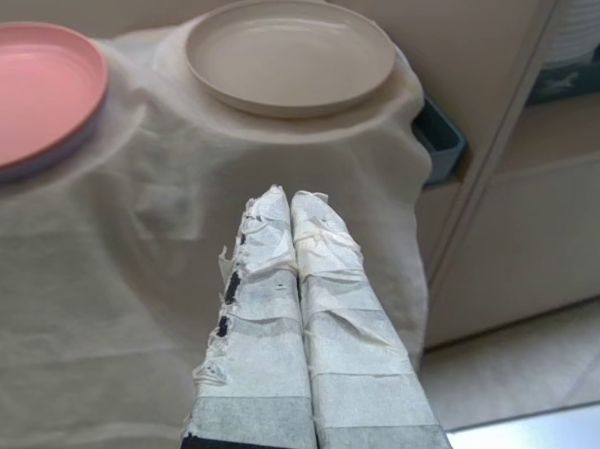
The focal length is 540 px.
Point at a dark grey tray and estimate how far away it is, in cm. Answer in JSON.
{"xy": [439, 138], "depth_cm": 52.4}
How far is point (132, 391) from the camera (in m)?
0.47
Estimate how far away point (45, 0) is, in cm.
62.1
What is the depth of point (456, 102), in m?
0.51
